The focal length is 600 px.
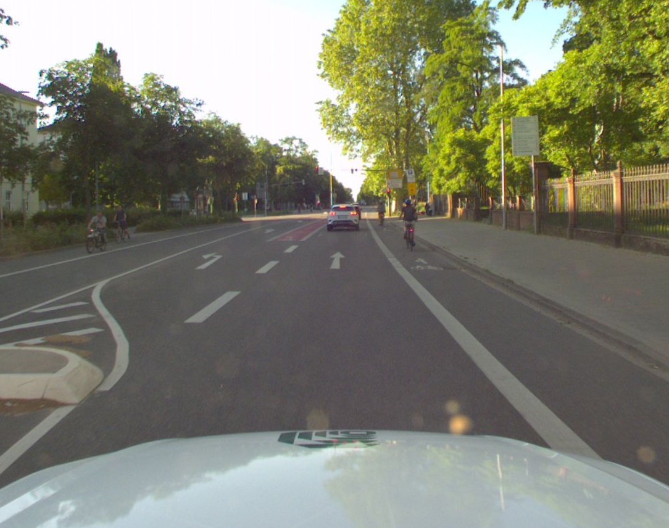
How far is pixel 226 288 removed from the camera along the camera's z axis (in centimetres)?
1137

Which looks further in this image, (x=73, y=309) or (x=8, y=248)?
(x=8, y=248)

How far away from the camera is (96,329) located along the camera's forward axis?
765 cm

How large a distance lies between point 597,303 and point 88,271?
38.9ft

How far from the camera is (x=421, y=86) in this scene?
6849cm

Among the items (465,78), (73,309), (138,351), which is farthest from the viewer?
(465,78)

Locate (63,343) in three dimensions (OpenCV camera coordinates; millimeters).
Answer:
(-3054, 874, 6797)

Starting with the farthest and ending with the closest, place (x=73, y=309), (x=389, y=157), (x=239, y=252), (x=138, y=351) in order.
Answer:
1. (x=389, y=157)
2. (x=239, y=252)
3. (x=73, y=309)
4. (x=138, y=351)

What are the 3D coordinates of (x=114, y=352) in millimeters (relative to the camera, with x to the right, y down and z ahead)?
(-2364, 922, 6488)

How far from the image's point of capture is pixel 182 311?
8.86 metres

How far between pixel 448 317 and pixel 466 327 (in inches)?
24.7

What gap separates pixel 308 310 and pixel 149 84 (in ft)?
128

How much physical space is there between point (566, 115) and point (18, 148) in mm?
23509

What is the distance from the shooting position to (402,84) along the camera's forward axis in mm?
62054

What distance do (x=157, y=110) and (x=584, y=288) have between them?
1550 inches

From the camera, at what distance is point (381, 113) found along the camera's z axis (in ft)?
198

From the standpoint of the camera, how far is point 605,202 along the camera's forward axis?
17221 millimetres

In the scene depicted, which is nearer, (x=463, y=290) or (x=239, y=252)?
(x=463, y=290)

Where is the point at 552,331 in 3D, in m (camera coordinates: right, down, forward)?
(2.62, 0.78, 7.40)

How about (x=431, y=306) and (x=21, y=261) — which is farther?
(x=21, y=261)

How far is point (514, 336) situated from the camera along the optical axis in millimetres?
7040

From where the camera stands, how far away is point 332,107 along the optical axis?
2685 inches

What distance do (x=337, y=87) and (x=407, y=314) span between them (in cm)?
6175
